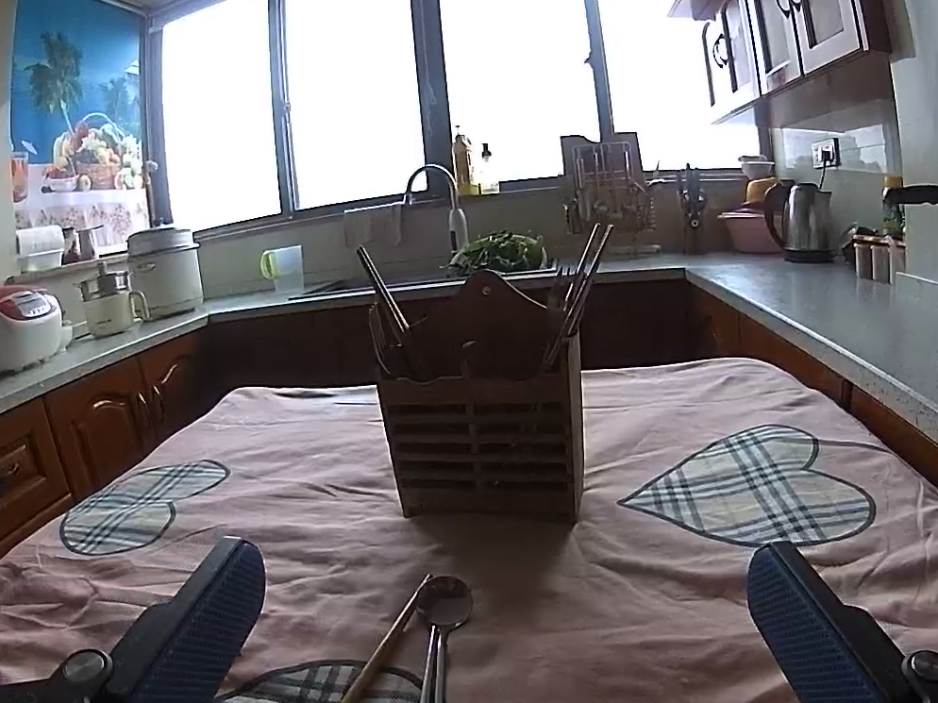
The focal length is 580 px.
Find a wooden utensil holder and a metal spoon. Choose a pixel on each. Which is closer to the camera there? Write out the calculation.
Wooden utensil holder: at (471, 443), depth: about 43.0 cm
Metal spoon: at (444, 606), depth: about 32.7 cm
Compare the depths: 32.7 < 43.0
Answer: metal spoon
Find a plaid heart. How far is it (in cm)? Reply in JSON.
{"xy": [754, 486], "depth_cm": 42.7}
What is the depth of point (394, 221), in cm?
205.8
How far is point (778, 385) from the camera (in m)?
0.634
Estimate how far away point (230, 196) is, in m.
2.318
